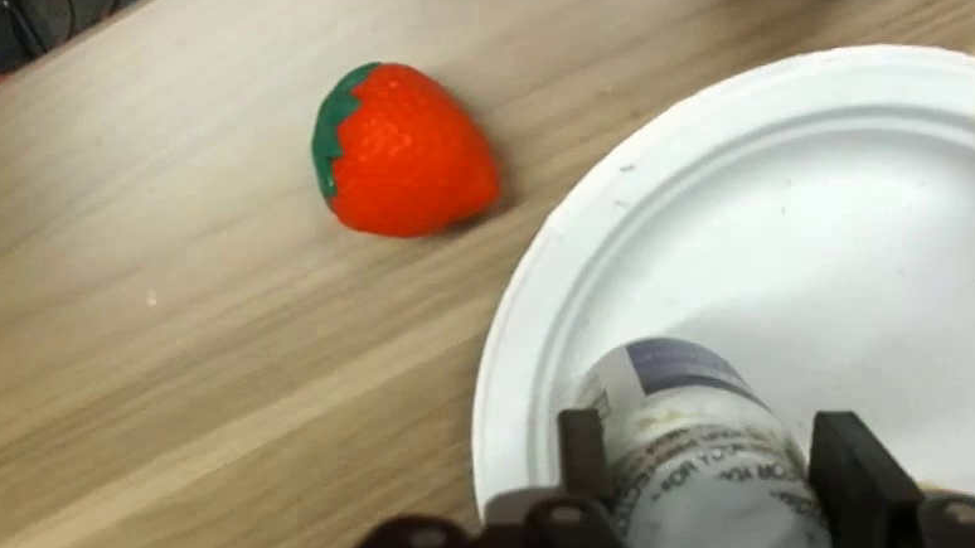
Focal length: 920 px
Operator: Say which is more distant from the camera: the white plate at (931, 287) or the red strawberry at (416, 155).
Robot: The white plate
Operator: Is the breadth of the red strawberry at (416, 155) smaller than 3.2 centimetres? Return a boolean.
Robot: False
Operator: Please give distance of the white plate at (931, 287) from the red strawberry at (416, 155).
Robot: Approximately 15.7 centimetres
